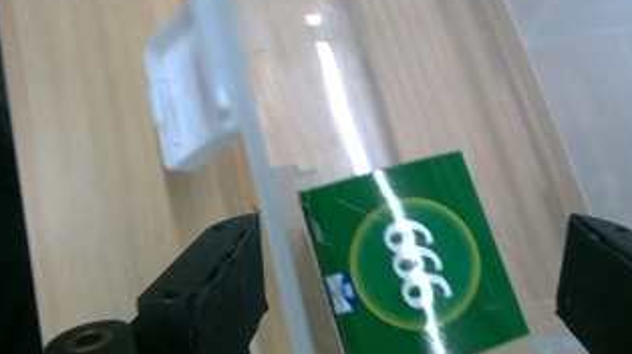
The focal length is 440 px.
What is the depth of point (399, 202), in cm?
18.6
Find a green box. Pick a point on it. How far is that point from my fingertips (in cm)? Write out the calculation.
Where the fingertips would meet: pixel (408, 238), depth ≈ 11.2 cm
Green box: pixel (419, 290), depth ≈ 17.8 cm
Ahead = object depth − fingertip depth = 17.8 − 11.2 = 6.6 cm
Right of the fingertips ≈ 1.0 cm
Down from the fingertips ≈ 2.5 cm
Straight-line distance = √(ahead² + right² + down²) = √(6.6² + 1.0² + 2.5²) = 7.1 cm
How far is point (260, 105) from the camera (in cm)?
27.2
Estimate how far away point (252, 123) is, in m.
0.172
